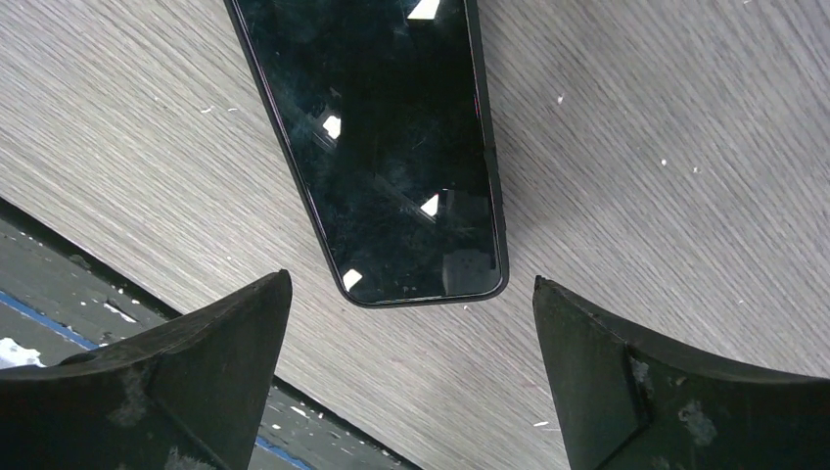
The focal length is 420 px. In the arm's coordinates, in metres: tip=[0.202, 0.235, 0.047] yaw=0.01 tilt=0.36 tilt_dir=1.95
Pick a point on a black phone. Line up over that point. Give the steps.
Black phone: at (377, 147)
Spot straight below the gripper: (418, 247)
Error right in the image: about -0.015 m
Error up in the image: about 0.041 m
Image right, in the arm's axes = (cos(yaw), sin(yaw)) = (cos(0.01), sin(0.01)) = (1.000, 0.010)
Image up, in the arm's axes = (-sin(yaw), cos(yaw)) = (-0.010, 1.000)
Move = error right * image right + error up * image up = -0.015 * (1.000, 0.010) + 0.041 * (-0.010, 1.000) = (-0.015, 0.041) m
New position = tip + move = (0.202, 0.235) + (-0.015, 0.041) = (0.187, 0.276) m
Distance to move = sqrt((-0.015)^2 + 0.041^2) = 0.044 m
Already lined up (within 0.02 m)? 0.044 >= 0.02, so no
